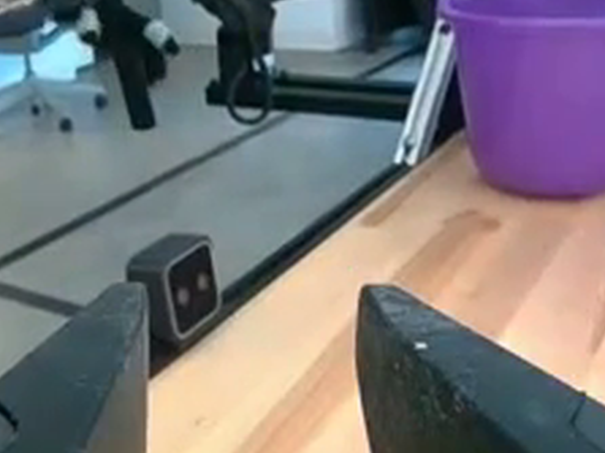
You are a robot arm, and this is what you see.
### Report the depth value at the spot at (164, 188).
Roughly 276.5 cm.

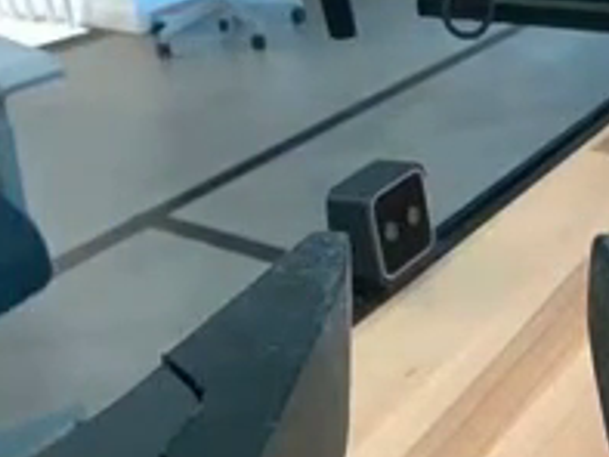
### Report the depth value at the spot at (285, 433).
Roughly 6.9 cm.

